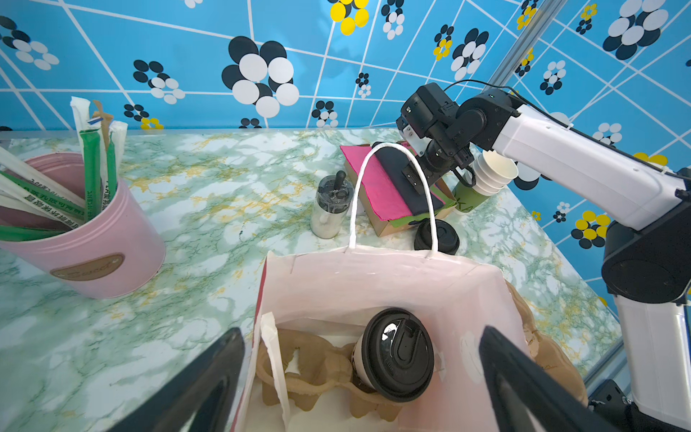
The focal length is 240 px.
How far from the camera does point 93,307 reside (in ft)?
1.06

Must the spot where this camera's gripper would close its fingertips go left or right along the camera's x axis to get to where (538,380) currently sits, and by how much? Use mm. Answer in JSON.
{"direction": "right", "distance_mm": 51}

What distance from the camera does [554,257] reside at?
653mm

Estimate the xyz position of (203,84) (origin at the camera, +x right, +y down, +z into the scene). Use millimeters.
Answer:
(-327, -224, 501)

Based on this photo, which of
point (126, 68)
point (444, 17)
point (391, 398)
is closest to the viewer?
point (391, 398)

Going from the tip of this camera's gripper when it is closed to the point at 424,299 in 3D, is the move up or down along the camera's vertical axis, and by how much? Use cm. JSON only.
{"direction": "down", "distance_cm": 5.9}

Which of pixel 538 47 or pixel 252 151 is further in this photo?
pixel 538 47

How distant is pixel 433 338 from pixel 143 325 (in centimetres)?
38.7

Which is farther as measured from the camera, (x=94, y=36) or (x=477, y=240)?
(x=477, y=240)

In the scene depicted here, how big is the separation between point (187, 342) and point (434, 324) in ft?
1.10

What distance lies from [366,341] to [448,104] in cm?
33.7

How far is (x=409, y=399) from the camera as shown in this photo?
0.26 meters

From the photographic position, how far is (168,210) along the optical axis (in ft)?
1.38

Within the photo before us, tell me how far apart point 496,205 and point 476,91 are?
0.39 metres

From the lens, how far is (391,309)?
0.995 feet

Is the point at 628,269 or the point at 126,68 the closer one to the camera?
the point at 628,269

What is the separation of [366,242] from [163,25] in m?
0.51

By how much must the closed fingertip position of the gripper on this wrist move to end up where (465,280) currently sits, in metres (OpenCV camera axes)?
(0.107, 0.025, 0.150)

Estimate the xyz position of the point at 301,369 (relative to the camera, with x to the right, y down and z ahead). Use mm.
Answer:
(-85, 226, 344)

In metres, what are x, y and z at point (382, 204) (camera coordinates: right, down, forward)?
(0.044, 0.007, 0.486)

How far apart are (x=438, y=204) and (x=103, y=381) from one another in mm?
576

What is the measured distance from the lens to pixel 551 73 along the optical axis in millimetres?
700

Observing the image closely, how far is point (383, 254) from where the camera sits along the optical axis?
20.1 centimetres

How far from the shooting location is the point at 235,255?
413mm

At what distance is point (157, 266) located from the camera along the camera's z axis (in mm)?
360

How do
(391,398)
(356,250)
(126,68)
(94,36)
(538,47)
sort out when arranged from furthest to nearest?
(538,47), (126,68), (94,36), (391,398), (356,250)

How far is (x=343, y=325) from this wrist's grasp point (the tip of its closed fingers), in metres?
0.29
